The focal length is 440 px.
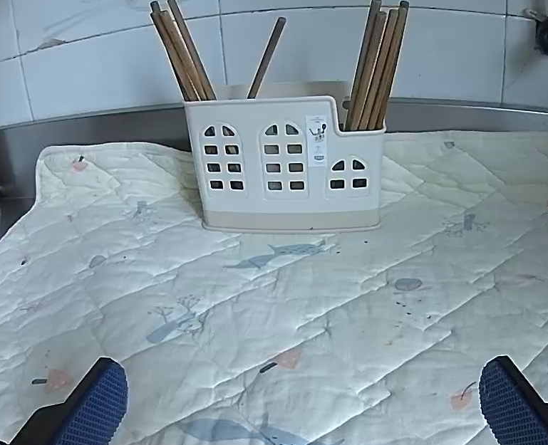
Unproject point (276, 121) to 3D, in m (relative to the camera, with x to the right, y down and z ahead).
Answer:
(0.002, -0.093, 0.398)

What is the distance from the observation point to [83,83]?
0.555 m

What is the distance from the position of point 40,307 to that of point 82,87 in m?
0.333

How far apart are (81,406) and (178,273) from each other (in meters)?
0.324

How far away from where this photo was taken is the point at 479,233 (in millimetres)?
417

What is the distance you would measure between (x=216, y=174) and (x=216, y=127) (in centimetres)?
5.1

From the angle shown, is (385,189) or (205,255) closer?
(205,255)

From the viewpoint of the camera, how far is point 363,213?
1.453 ft

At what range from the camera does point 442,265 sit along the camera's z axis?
14.93 inches

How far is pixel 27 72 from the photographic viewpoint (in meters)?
0.562

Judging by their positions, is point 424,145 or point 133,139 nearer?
point 424,145

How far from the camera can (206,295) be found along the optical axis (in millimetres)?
373

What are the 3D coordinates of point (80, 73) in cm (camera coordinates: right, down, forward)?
(-27.4, -21.0, 54.9)

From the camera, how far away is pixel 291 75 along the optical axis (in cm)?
49.8

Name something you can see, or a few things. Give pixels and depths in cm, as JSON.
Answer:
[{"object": "white house-shaped utensil holder", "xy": [288, 164], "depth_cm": 42.0}, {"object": "quilted cream mat", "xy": [301, 360], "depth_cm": 29.6}]

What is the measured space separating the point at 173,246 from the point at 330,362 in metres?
0.224

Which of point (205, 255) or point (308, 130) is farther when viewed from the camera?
point (205, 255)

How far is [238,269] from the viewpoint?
0.403 m
